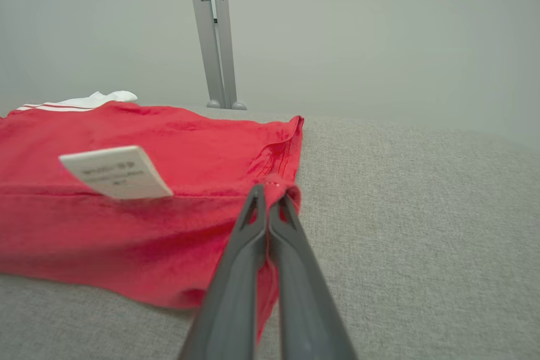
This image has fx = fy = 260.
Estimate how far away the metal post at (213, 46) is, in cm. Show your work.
Actual size ≈ 8.0 cm
Opposite edges: (200, 49), (232, 44)
Size in the image = √((232 - 200)² + (49 - 44)²) = 32 px
Distance from the camera = focal length × actual size / size in the image = 260 × 8.0 / 32 = 65.0 cm
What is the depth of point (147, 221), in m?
0.168
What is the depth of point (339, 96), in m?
0.621
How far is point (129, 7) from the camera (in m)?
0.596
